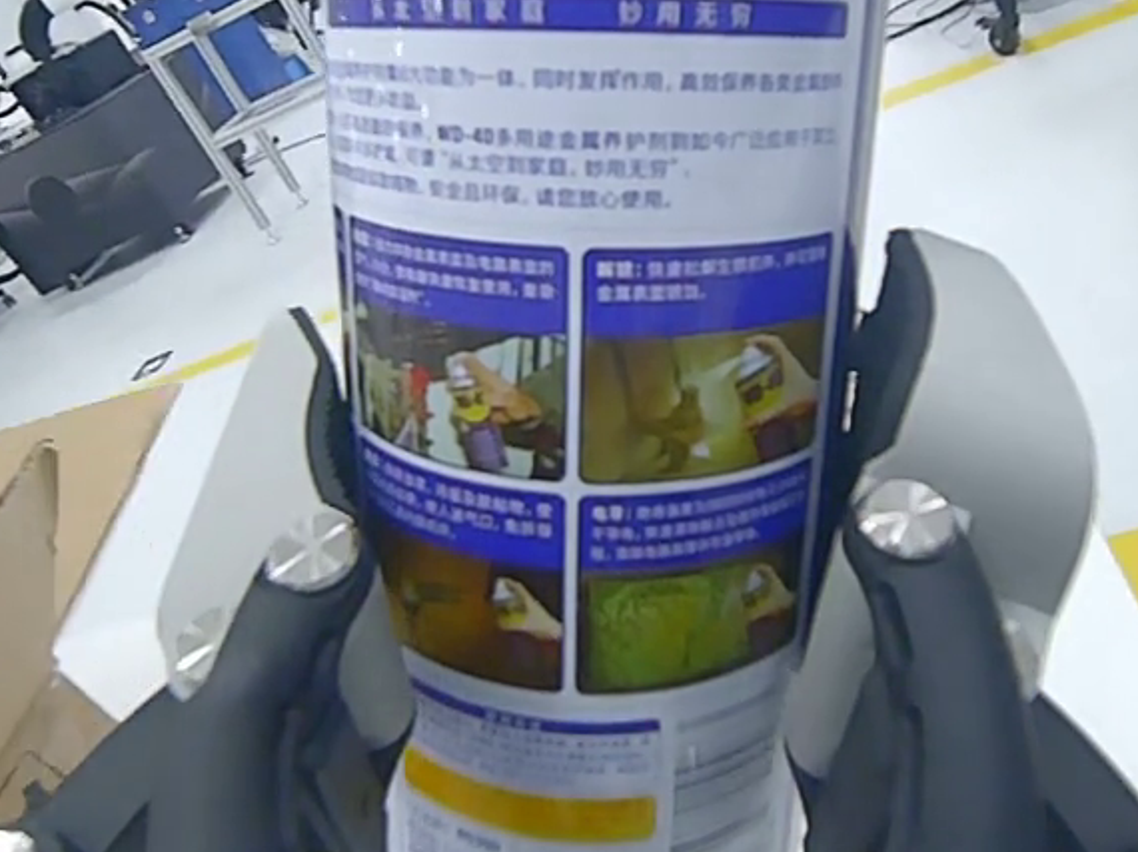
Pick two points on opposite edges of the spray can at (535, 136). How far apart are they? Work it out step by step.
True size ≈ 5.5 cm
Edges: (330, 143), (875, 126)
Apparent size = sqrt((875 - 330)^2 + (143 - 126)^2) = 545 px
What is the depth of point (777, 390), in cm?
9.5
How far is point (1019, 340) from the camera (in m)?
0.10
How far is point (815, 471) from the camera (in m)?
0.10
